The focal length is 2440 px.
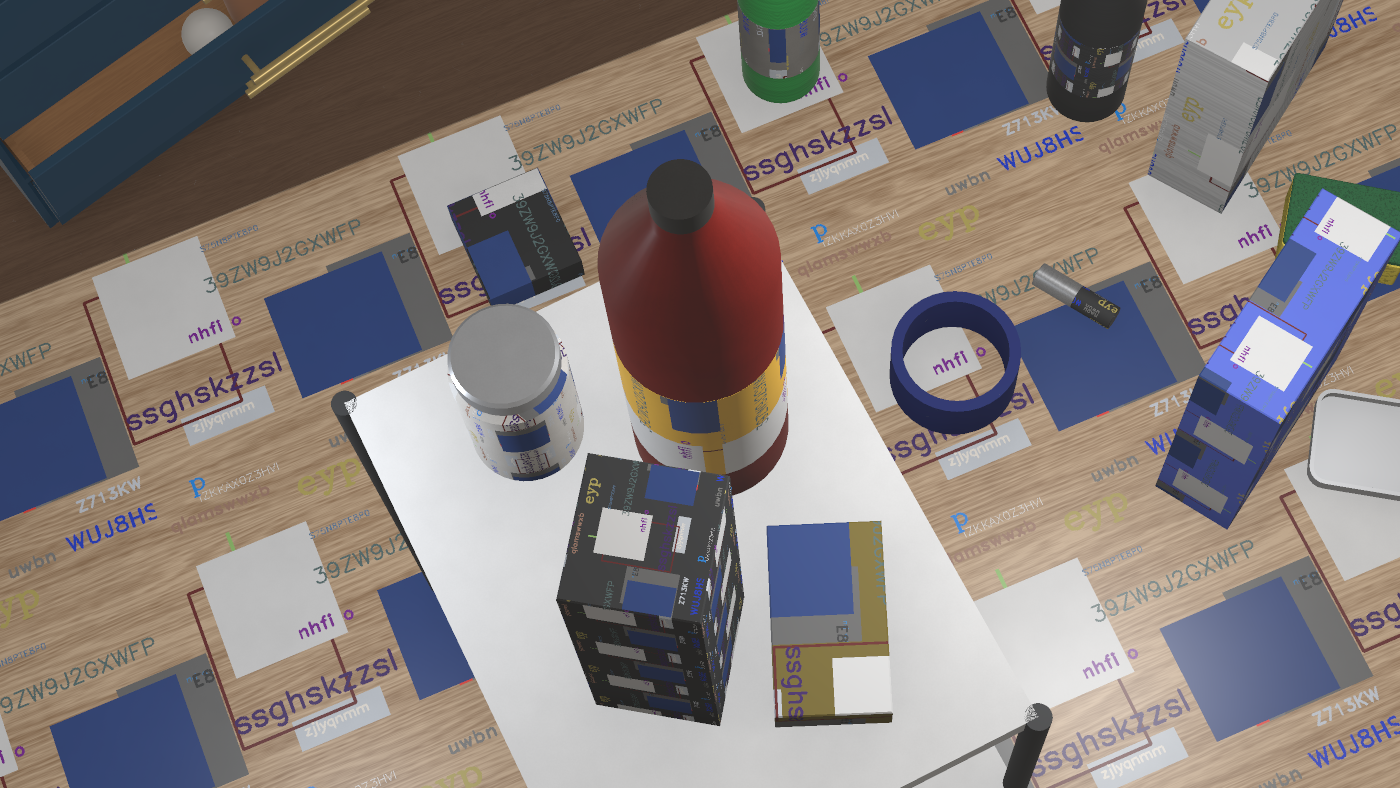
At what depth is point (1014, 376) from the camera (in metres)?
1.727

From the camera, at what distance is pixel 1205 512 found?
1726 millimetres

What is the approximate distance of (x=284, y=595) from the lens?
68.78 inches

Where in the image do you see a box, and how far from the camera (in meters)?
[829,624], 1.315 meters

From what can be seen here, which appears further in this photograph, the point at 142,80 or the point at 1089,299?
the point at 142,80

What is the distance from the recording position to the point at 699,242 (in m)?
1.112

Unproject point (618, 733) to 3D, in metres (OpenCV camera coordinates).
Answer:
(-0.044, 0.184, 1.323)

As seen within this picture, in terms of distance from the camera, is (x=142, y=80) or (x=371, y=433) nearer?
(x=371, y=433)

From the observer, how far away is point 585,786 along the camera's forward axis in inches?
51.74

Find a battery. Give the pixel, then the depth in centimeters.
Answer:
(1076, 296), 177.9 centimeters

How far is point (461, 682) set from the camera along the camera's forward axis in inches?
67.63

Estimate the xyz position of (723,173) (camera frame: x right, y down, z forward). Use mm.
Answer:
(18, -167, 1847)

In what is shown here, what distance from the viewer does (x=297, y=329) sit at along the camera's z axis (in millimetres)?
1819

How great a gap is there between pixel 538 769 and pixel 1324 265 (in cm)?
61.3

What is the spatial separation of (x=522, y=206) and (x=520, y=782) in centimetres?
42.7

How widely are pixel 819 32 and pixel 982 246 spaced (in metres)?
0.200

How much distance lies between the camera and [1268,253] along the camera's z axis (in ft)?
5.913

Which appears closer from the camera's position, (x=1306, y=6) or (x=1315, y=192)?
(x=1306, y=6)

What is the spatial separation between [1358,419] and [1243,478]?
16.5 cm
